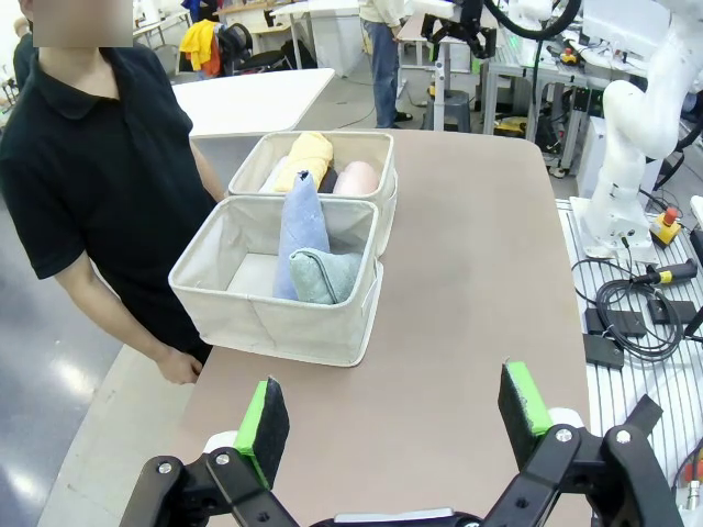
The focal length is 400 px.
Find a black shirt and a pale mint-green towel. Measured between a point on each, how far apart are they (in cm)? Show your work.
Black shirt: at (101, 181), depth: about 53.5 cm
Pale mint-green towel: at (323, 277), depth: about 48.7 cm
Offset in the image plane: about 39.0 cm
Depth offset = 53.5 - 48.7 = 4.8 cm
Distance = sqrt(offset in the image plane^2 + depth offset^2) = sqrt(39.0^2 + 4.8^2) = 39.3 cm
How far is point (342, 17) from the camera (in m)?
3.489
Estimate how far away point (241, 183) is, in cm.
73.3
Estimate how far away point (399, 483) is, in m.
0.452
